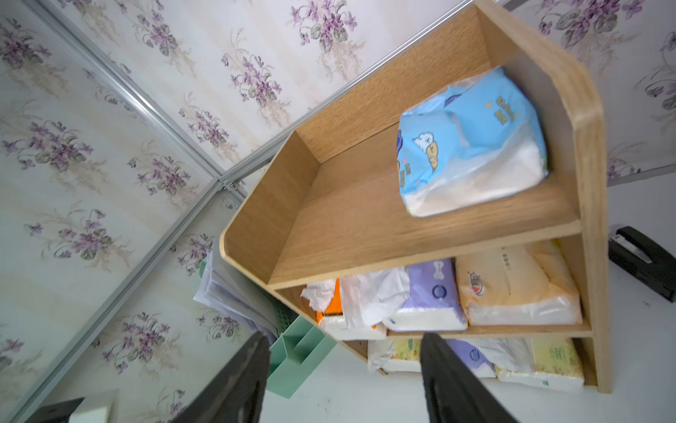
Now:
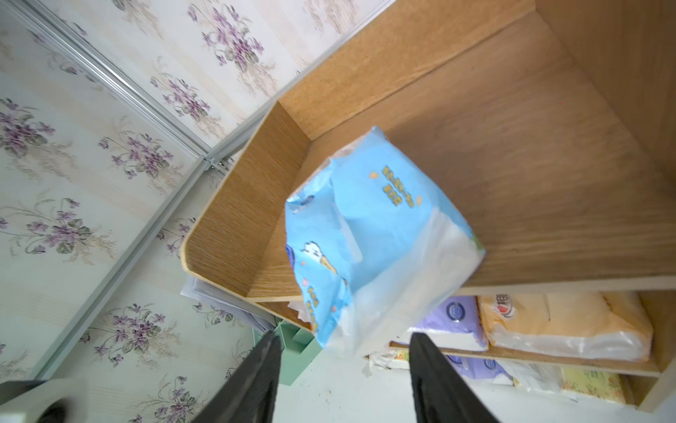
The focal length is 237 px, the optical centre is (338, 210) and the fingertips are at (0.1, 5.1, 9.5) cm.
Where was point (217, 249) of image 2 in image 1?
[247, 242]
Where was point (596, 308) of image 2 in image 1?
[540, 280]
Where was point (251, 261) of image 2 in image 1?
[272, 256]
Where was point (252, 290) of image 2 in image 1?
[272, 279]
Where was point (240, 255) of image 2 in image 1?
[263, 249]
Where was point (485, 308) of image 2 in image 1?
[462, 290]
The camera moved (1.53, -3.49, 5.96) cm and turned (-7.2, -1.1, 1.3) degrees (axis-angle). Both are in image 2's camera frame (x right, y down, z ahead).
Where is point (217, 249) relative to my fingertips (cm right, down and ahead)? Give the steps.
In image 1: (247, 242)
Lens distortion: small
With the camera's turn undone = (247, 242) rotated by (7.2, 1.1, -1.3) degrees = (253, 214)
Parallax in x = 253 − 217 = 36 px
Pixels from centre = 253 − 338 = -85 px
Depth = (focal length × move right − pixels from centre × move ahead) / parallax = (237 × 1.53 − (-85) × 5.96) / 36 = (362.61 − (-506.6)) / 36 = 869.21 / 36 = 24.1 cm
Right of the camera ≈ -12.3 cm
Down from the camera ≈ 3.7 cm
From the fingertips = (right, down, depth) − fingertips = (-12.3, 3.7, 24.1) − (0.1, 5.1, 9.5) = (-12.4, -1.4, 14.6) cm
Would closing now pinch that exact spot? no
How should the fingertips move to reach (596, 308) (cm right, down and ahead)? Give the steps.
In image 1: (540, 280)
Lens distortion: small
With the camera's turn undone = (540, 280) rotated by (7.2, 1.1, -1.3) degrees = (543, 245)
Parallax in y = 245 − 308 = -63 px
Pixels from centre = 245 − 210 = 35 px
Depth = (focal length × move down − pixels from centre × move ahead) / parallax = (237 × (-3.49) − 35 × 5.96) / (-63) = (-827.13 − 208.6) / (-63) = -1035.73 / (-63) = 16.4 cm
Right of the camera ≈ 17.9 cm
Down from the camera ≈ 6.4 cm
From the fingertips = (right, down, depth) − fingertips = (17.9, 6.4, 16.4) − (0.1, 5.1, 9.5) = (17.8, 1.3, 6.9) cm
Would closing now pinch that exact spot? no
